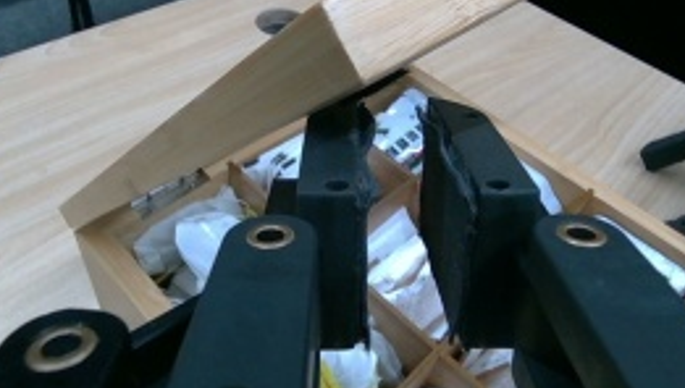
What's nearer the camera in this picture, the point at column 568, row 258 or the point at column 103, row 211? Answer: The point at column 568, row 258.
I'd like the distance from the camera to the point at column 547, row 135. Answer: Around 45.7 centimetres.
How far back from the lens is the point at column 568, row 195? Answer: Around 31.7 centimetres.
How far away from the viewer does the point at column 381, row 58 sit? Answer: Around 8.3 centimetres.
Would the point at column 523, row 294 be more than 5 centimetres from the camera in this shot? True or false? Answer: True.
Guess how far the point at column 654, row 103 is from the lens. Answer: Around 50.7 centimetres.
